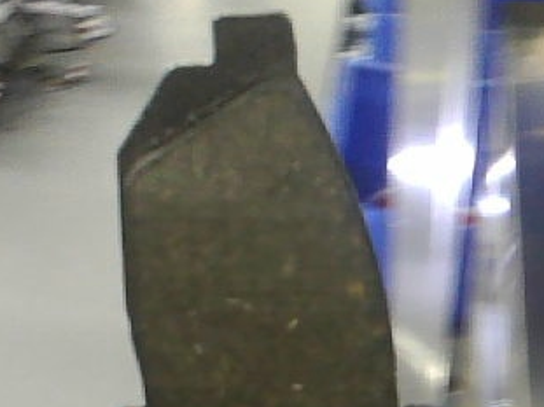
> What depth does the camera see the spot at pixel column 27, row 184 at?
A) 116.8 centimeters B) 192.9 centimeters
B
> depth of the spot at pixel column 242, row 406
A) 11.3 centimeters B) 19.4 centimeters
A
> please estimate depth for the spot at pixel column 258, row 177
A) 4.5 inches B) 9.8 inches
A
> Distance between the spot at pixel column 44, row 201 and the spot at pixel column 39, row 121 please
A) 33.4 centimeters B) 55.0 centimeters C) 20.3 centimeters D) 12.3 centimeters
A
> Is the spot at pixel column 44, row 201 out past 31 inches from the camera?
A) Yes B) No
A
